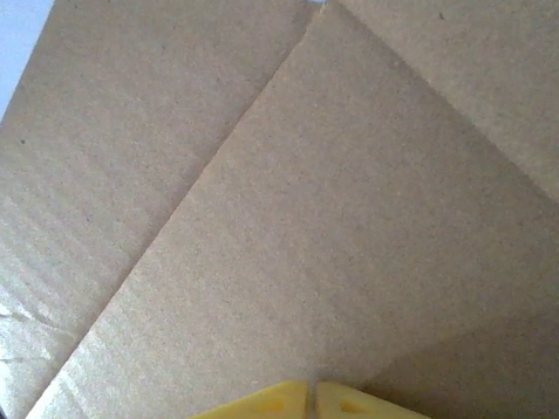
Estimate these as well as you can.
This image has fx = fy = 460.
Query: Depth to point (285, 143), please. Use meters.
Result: 0.091m.
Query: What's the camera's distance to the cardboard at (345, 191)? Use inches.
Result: 3.4in.
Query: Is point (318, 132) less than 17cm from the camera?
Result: Yes.
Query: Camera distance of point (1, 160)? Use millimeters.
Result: 133mm.
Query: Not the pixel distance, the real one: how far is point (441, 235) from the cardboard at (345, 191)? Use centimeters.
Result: 1.9cm.
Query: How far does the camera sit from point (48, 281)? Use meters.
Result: 0.130m.
